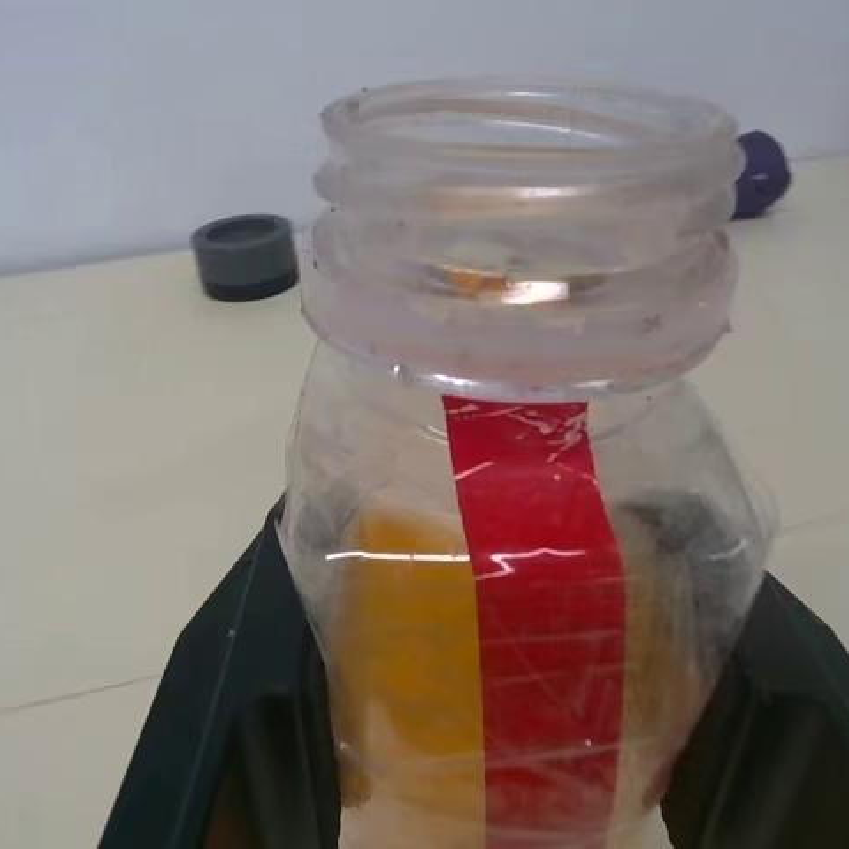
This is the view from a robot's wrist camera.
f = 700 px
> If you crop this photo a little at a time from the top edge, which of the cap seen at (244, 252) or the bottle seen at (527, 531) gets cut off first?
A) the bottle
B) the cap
B
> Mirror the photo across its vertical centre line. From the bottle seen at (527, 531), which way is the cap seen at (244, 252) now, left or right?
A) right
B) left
A
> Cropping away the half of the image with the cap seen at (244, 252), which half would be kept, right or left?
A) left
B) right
B
